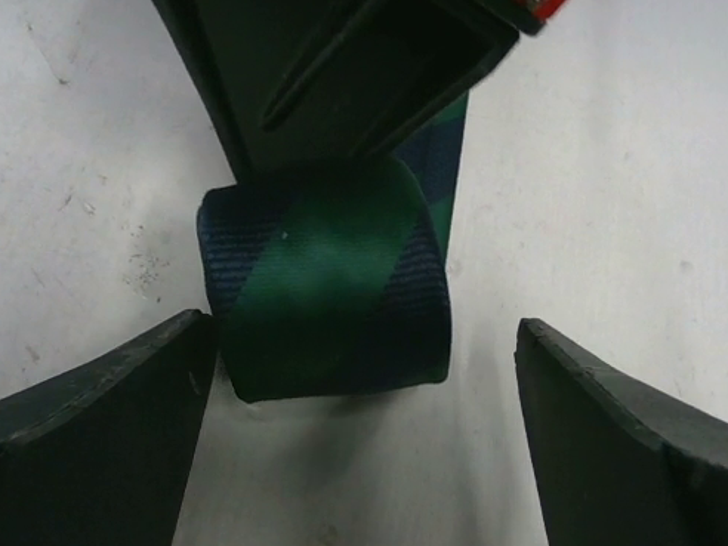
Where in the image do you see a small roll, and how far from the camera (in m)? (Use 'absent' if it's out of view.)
(x=329, y=281), 0.115 metres

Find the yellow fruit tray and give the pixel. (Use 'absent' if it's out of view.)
absent

